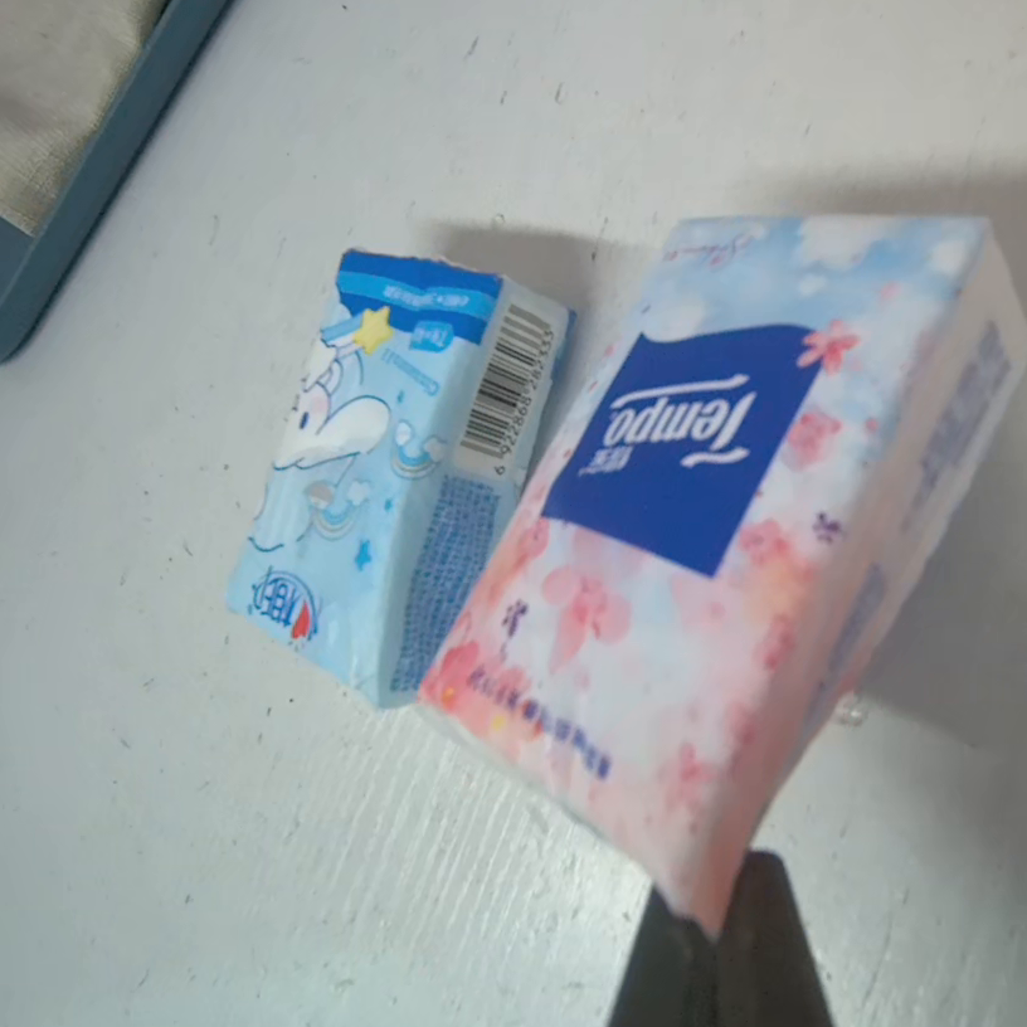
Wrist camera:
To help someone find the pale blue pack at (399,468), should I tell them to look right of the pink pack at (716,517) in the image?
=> No
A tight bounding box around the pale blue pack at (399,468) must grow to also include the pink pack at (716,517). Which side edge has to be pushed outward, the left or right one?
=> Right
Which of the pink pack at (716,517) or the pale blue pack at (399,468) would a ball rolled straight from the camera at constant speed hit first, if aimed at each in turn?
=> The pink pack
